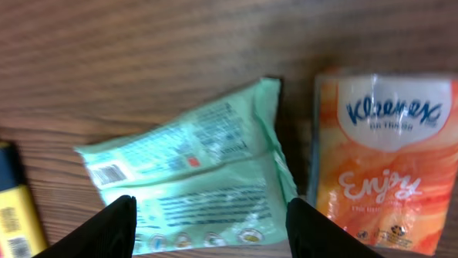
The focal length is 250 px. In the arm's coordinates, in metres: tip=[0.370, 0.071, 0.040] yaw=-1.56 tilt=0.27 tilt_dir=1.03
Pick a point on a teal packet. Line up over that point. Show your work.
Teal packet: at (201, 169)
Going straight down, the gripper lands at: (228, 170)
Error right in the picture: about -0.014 m
Error up in the picture: about -0.002 m
Picture right, in the arm's axes = (cos(yaw), sin(yaw)) = (cos(-1.56), sin(-1.56)) = (0.011, -1.000)
Picture up, in the arm's axes = (-sin(yaw), cos(yaw)) = (1.000, 0.011)
Move = error right * picture right + error up * picture up = -0.014 * (0.011, -1.000) + (-0.002) * (1.000, 0.011) = (-0.002, 0.014) m
Goal = tip + move = (0.370, 0.071) + (-0.002, 0.014) = (0.368, 0.085) m
Length of the move = sqrt((-0.002)^2 + 0.014^2) = 0.014 m
Lined up to begin with (within 0.02 m)? 0.014 < 0.02, so yes
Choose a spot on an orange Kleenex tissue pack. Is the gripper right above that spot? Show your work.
Orange Kleenex tissue pack: at (388, 129)
Going straight down, the gripper lands at: (228, 170)
Error right in the picture: about 0.061 m
Error up in the picture: about 0.031 m
Picture right, in the arm's axes = (cos(yaw), sin(yaw)) = (cos(-1.56), sin(-1.56)) = (0.011, -1.000)
Picture up, in the arm's axes = (-sin(yaw), cos(yaw)) = (1.000, 0.011)
Move = error right * picture right + error up * picture up = 0.061 * (0.011, -1.000) + 0.031 * (1.000, 0.011) = (0.032, -0.061) m
Goal = tip + move = (0.370, 0.071) + (0.032, -0.061) = (0.402, 0.010) m
Length of the move = sqrt(0.032^2 + (-0.061)^2) = 0.069 m
Lined up (within 0.02 m)? 0.069 >= 0.02, so no
